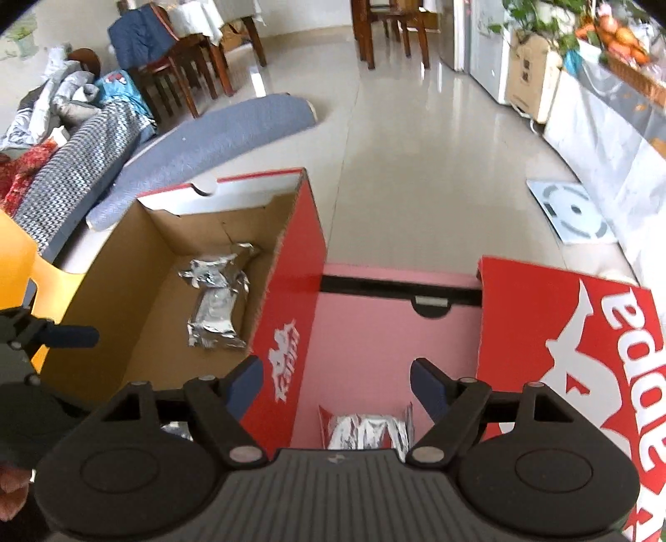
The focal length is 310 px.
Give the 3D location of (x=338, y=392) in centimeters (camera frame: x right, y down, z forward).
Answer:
(0.3, 9.5, 27.6)

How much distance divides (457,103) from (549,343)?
1379 mm

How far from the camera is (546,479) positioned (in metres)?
0.040

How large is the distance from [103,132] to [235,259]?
53.48 inches

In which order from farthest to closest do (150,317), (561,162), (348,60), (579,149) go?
(348,60), (561,162), (579,149), (150,317)

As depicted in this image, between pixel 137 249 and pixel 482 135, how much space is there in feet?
3.855

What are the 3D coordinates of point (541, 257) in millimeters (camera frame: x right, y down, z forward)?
(507, -79, 639)

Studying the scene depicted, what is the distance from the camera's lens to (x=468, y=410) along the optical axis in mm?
72

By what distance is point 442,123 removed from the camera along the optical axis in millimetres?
1062

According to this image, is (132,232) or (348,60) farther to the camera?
(348,60)

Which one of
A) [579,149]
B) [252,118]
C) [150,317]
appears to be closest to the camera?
[150,317]

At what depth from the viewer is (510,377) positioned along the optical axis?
215 mm

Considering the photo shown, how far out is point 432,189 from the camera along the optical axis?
0.821 m

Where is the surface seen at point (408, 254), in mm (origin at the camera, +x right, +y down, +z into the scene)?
(168, -79, 699)

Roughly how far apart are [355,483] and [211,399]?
48 mm

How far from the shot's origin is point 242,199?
0.313 m

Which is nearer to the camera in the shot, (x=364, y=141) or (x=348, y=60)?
(x=364, y=141)

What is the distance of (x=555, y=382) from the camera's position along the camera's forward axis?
7.98 inches

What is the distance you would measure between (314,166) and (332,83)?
932 millimetres

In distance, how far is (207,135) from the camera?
1078mm

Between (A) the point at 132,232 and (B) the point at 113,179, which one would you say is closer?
(A) the point at 132,232

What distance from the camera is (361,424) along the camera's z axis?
0.745ft

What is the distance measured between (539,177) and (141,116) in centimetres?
179.3
